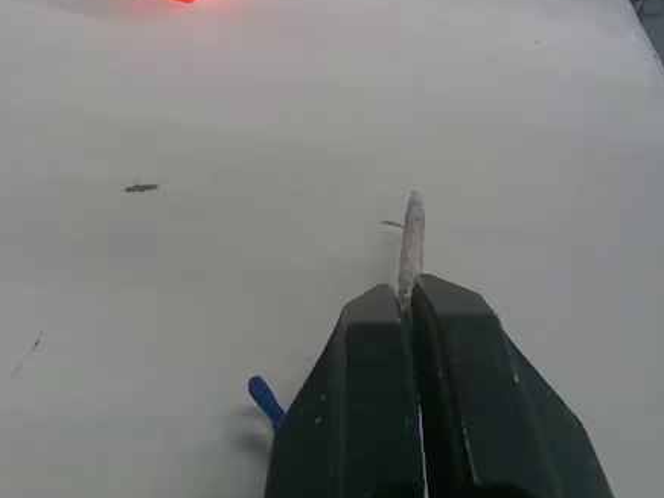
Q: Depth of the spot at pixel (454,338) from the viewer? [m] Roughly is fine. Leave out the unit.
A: 0.07
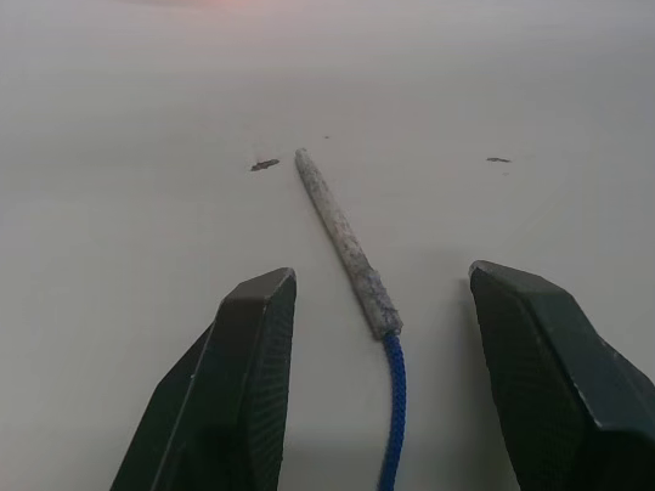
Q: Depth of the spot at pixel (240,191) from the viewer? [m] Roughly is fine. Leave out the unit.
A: 0.12
